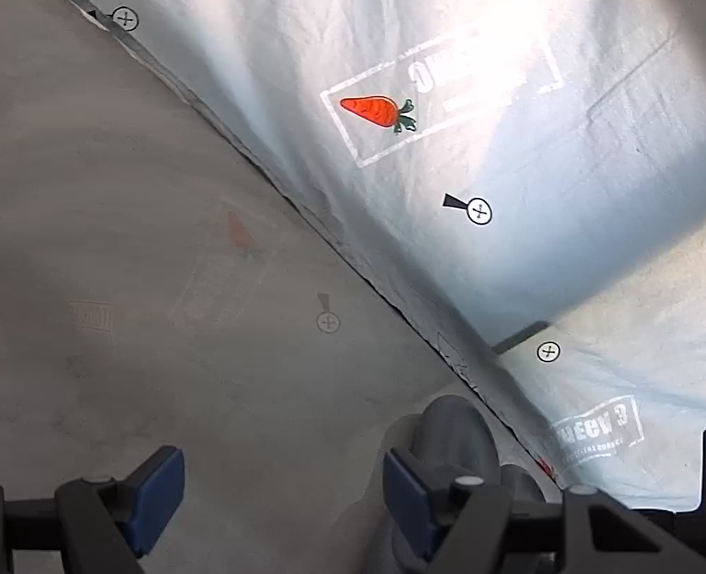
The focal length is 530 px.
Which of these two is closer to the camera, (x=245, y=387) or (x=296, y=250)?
(x=245, y=387)

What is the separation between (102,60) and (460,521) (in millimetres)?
448

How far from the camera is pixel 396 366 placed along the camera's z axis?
1.488ft

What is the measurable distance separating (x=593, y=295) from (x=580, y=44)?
0.258 m

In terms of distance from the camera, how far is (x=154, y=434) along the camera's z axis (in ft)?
0.777

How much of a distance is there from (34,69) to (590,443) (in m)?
0.731

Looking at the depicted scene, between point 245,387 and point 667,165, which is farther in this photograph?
point 667,165

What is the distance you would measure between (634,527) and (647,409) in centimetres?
61.9

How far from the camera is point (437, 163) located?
505 millimetres

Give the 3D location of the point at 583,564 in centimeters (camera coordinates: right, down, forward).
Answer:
(3.6, 4.0, 6.5)

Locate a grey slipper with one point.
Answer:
(460, 438)

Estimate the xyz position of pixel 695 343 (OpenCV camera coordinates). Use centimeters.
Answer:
(40.1, 5.6, 51.7)

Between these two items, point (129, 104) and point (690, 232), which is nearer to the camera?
point (129, 104)

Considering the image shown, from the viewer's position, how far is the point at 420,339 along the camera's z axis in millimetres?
518

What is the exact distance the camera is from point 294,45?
0.449 meters

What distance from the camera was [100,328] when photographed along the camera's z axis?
247 mm

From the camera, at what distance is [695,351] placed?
20.58 inches

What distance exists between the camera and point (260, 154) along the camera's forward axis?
18.60 inches
